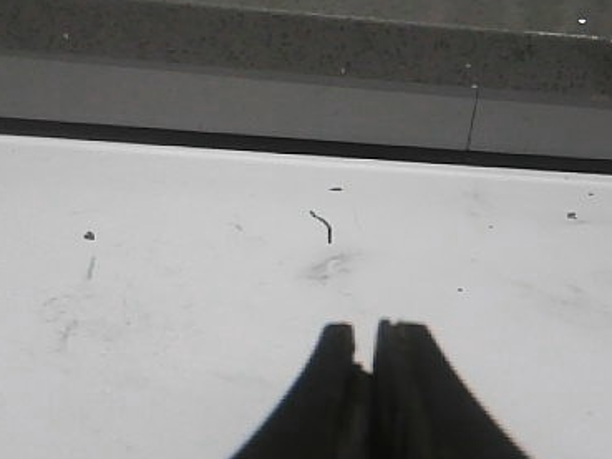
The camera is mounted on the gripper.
Q: Which is at less depth: the point at (556, 45) or the point at (48, 350)?
A: the point at (48, 350)
Q: Based on this photo, what's the distance between the point at (194, 47) and the point at (246, 72), in cm?
A: about 3.5 cm
Q: So how far away from us is the point at (528, 381) in this picture, in cm?
A: about 36.3 cm
Q: Of the point at (194, 47) and the point at (62, 348), which one is farther from the camera?
A: the point at (194, 47)
Q: Estimate how far from the lens the point at (246, 72) is. Measure in cm.
A: about 52.0 cm
Q: Please report the distance between the lens and the point at (174, 135). Measure in cm.
A: about 55.3 cm
